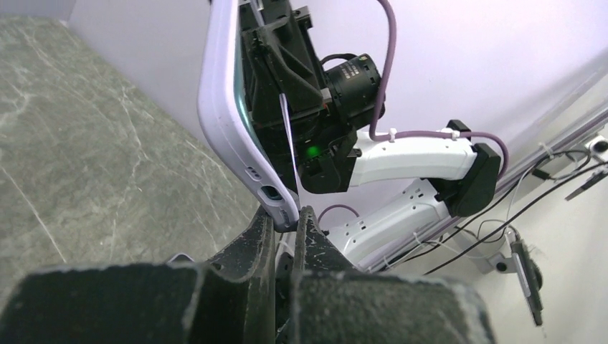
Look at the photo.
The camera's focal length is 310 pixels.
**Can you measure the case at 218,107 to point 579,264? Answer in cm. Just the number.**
135.2

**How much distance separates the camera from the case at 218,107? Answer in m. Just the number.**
0.085

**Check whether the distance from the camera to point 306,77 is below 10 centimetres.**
Nope

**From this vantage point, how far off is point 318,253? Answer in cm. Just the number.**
8.6

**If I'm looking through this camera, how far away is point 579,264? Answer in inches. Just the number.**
39.7

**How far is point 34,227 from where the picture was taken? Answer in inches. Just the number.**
14.7

